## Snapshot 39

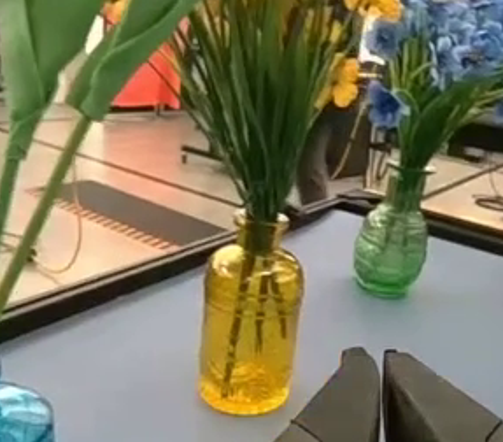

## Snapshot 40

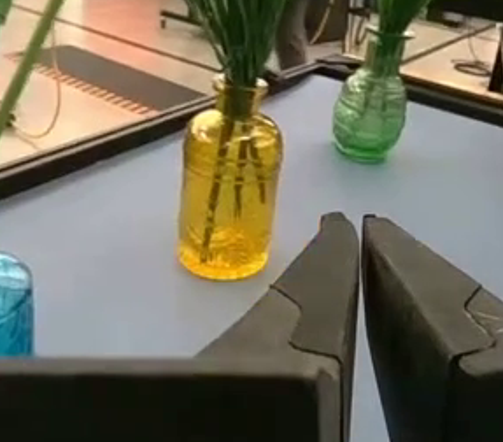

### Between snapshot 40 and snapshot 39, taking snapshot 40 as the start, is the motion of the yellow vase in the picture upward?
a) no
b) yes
a

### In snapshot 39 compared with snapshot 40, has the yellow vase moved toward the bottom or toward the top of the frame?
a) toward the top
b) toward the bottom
b

